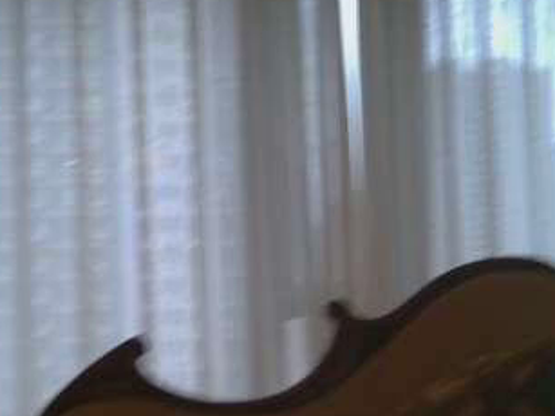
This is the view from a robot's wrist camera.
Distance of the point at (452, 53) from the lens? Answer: 2.76 m
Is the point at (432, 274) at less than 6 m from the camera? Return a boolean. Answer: true
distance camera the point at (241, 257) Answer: 2.48 m
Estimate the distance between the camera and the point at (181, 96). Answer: 2.51 m
